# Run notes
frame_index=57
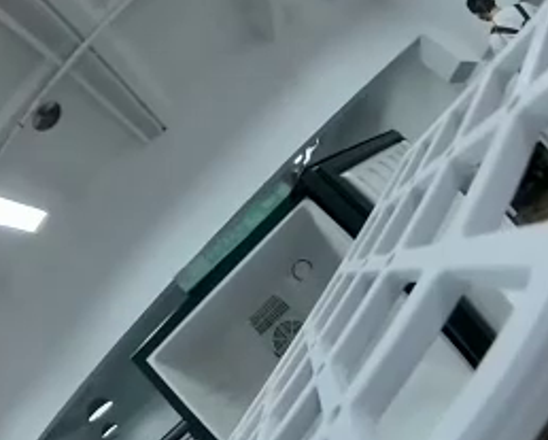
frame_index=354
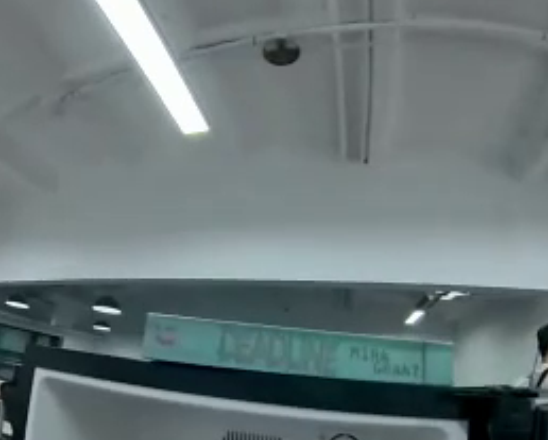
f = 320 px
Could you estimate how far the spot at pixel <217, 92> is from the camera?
2.33 m
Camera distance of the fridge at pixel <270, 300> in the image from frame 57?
0.68 m
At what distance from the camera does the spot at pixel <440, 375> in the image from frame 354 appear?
0.21 m
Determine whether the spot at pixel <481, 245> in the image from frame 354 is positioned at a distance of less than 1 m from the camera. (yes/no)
no
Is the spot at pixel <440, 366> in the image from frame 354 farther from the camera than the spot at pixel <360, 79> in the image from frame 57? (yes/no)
no
